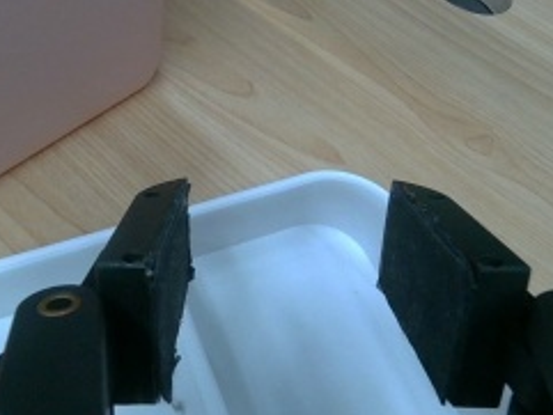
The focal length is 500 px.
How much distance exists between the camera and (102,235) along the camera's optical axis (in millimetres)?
147

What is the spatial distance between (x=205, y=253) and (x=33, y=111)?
0.079 metres

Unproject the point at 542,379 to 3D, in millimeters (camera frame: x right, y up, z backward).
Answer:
(34, -22, -67)

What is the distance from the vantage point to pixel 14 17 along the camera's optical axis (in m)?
0.139

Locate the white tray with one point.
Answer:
(292, 209)

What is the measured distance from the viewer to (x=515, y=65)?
26.9 centimetres

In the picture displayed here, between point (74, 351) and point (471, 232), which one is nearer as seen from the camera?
point (74, 351)

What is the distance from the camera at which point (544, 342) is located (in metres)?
0.067

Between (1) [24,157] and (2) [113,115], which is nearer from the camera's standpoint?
(1) [24,157]

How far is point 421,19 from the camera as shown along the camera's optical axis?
27.6 cm

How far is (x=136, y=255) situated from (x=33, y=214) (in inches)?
4.65

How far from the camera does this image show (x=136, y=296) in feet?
0.238

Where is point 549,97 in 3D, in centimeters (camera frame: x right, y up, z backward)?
(13.6, 5.6, -26.0)

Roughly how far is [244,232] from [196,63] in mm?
93

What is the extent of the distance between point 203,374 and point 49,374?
0.106 m

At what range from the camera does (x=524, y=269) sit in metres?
0.074

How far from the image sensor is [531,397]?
0.070 meters

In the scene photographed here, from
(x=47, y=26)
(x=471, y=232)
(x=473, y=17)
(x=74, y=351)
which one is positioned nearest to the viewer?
(x=74, y=351)
